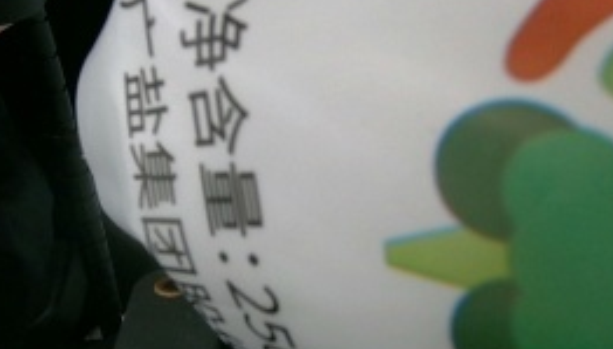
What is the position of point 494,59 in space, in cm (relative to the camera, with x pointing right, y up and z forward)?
(1.8, 1.1, 4.8)

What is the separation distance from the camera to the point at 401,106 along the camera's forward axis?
0.05 metres

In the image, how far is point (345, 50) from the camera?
2.15 inches

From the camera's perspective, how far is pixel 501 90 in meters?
0.05

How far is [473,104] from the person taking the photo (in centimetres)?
4.9

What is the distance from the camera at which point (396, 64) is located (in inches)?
2.06

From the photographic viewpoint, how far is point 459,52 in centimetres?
5.0

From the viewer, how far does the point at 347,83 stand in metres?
0.06

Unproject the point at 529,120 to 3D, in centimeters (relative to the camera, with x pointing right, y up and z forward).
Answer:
(2.1, 0.5, 4.7)

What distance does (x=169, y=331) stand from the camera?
8.6 cm

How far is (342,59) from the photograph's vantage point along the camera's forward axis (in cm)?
5.5
